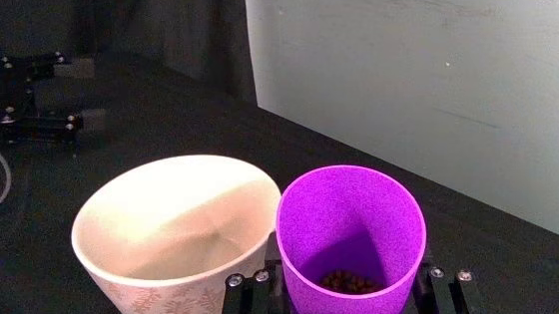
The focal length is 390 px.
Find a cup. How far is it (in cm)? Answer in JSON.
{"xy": [183, 222], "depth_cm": 32.8}
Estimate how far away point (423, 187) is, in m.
0.425
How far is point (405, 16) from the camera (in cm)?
72.3
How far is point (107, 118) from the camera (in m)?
0.560
